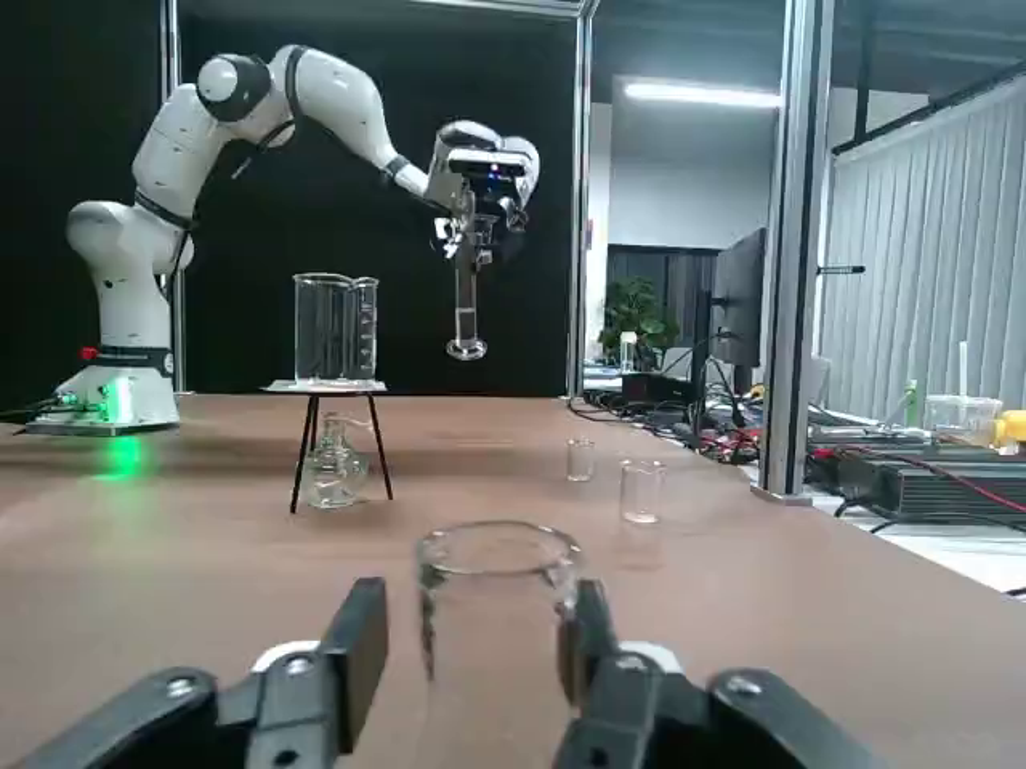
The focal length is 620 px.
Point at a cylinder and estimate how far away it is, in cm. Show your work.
Location: (497, 577)
Edges: (421, 644), (556, 645)
Span in pixels = √((556 − 421)² + (645 − 644)²) = 135 px
True span ≈ 3.4 cm
Depth = focal length × true span / span in pixels = 620 × 3.4 / 135 = 15.6 cm
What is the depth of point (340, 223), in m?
1.800
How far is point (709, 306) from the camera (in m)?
1.720
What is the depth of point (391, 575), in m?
0.486
